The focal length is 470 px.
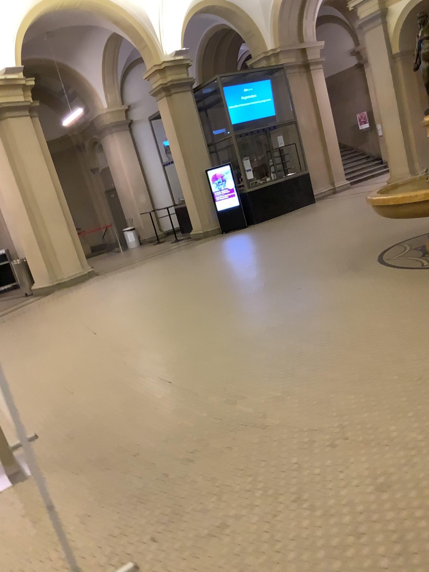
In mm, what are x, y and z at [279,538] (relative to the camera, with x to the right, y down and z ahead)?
(264, 1037, 1902)

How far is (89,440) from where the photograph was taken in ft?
10.4

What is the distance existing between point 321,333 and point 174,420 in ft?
4.93

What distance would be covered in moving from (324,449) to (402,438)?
38 cm

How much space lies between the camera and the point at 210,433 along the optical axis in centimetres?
284

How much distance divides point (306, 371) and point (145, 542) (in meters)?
1.66

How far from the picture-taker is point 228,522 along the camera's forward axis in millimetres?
2064

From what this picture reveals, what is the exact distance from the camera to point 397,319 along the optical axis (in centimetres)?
379

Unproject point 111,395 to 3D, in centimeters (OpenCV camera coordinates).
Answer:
(-82, 93, 382)

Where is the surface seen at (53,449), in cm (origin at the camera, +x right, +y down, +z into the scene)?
(-107, 114, 319)

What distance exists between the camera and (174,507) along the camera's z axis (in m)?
2.27

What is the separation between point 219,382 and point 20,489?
4.83 ft

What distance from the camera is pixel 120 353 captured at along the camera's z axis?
4.80 metres

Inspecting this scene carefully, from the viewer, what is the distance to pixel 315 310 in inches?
179

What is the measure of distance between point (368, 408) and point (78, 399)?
7.73 ft

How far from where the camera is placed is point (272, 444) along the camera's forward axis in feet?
8.38

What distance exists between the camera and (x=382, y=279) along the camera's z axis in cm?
490
